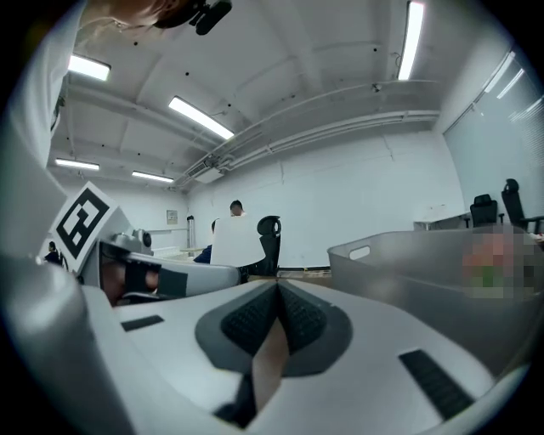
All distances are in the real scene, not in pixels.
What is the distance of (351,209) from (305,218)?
94.4 cm

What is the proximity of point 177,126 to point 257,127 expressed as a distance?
1752 millimetres

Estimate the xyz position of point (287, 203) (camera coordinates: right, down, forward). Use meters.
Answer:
(0.201, -0.311, 2.853)

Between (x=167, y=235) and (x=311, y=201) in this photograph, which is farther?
(x=167, y=235)

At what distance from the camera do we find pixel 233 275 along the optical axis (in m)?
0.112

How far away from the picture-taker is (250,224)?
1.500ft

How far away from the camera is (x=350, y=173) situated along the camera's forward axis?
230.5 centimetres

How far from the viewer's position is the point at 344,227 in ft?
7.683

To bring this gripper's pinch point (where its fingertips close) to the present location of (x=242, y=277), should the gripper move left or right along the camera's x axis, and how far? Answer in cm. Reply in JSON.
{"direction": "left", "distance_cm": 13.1}

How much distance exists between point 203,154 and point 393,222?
4.856 metres

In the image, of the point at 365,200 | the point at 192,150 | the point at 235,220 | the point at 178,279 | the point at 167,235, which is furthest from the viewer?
the point at 167,235

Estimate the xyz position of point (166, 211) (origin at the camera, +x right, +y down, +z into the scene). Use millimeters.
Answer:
(-4098, -226, 3774)

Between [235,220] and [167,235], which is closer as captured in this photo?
[235,220]

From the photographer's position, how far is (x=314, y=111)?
7.634 ft

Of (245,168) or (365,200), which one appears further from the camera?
(245,168)

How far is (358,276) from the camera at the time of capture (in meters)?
0.170

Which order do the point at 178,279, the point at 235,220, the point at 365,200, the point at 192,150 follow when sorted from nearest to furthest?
the point at 178,279 → the point at 235,220 → the point at 365,200 → the point at 192,150

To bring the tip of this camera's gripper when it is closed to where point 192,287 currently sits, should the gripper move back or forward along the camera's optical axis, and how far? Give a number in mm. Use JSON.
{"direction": "back", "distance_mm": 23}

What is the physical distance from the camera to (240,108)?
2169 millimetres

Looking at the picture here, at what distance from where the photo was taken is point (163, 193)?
372.8 cm

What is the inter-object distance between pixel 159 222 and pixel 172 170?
1.870 metres

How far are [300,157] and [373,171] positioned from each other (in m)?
1.587

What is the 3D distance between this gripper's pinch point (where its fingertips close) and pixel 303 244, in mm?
2672

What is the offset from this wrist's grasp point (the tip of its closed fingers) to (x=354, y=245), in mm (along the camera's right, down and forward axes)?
(209, 21, 202)

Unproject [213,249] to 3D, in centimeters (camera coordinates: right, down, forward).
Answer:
(-21.9, 10.8, 39.8)

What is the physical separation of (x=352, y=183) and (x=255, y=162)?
2.462m

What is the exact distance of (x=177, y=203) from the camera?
4219 mm
